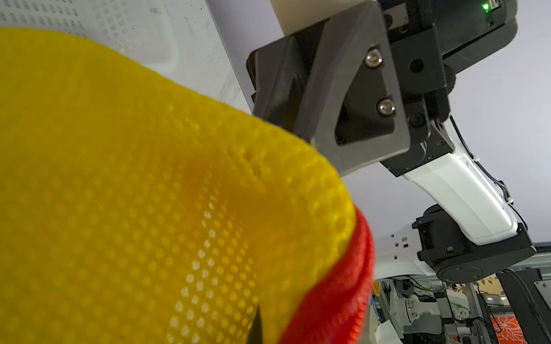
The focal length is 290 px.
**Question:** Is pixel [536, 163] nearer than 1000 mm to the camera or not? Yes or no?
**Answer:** yes

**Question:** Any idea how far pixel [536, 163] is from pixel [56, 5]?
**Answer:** The distance is about 912 mm.

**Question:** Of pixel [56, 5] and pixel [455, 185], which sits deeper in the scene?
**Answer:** I think pixel [56, 5].

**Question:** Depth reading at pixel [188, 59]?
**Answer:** Its depth is about 585 mm.

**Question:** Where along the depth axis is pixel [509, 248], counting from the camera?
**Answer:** Close to 343 mm.

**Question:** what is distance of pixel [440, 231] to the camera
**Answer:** Its depth is about 410 mm.

